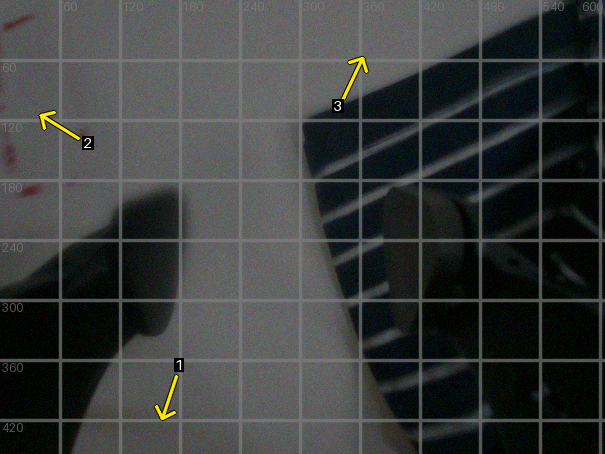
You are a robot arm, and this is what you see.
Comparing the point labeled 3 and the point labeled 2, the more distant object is the point labeled 2.
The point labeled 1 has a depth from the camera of 26 cm.
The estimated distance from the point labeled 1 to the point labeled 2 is 28 cm.
